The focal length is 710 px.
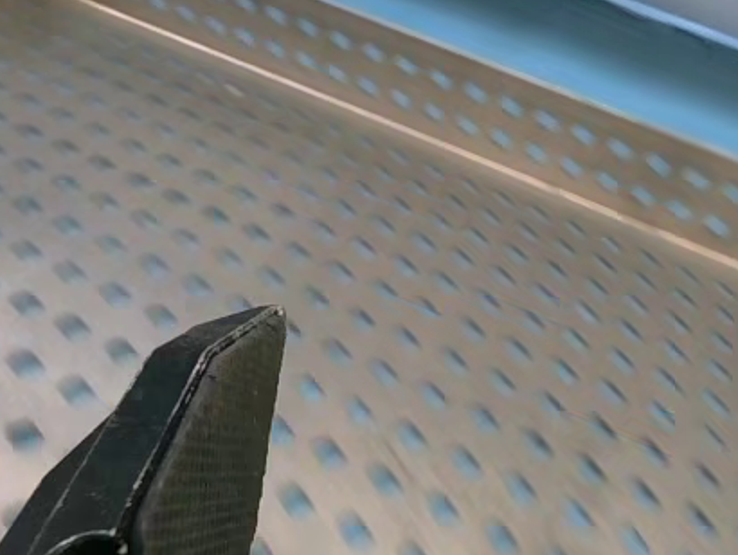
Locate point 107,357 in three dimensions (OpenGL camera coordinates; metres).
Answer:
(-0.066, -0.020, -0.187)

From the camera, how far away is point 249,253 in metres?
0.226

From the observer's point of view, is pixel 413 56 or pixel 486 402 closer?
pixel 486 402

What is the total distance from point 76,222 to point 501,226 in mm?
141

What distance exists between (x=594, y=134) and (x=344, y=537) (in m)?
0.175

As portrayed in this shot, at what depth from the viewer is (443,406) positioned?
191mm

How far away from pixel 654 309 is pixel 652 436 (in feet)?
0.186

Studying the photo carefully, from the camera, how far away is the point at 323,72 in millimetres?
295

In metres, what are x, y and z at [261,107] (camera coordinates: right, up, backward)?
(-0.043, 0.069, -0.289)

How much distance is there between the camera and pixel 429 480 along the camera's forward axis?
0.173m

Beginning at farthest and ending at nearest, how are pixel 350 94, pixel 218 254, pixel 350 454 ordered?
pixel 350 94 > pixel 218 254 > pixel 350 454

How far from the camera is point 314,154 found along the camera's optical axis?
272mm

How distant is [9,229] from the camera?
21.6 cm

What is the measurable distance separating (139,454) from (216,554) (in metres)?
0.017

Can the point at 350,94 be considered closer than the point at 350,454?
No

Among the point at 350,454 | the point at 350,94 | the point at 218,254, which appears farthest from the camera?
the point at 350,94

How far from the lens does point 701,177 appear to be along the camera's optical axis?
251 millimetres

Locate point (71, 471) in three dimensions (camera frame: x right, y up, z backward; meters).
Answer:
(-0.027, -0.017, -0.066)

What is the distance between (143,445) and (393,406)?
125mm

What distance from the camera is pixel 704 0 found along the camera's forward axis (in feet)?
1.417

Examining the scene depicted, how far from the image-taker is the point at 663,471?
0.184m

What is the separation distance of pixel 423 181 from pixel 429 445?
120 mm

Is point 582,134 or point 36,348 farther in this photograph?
point 582,134
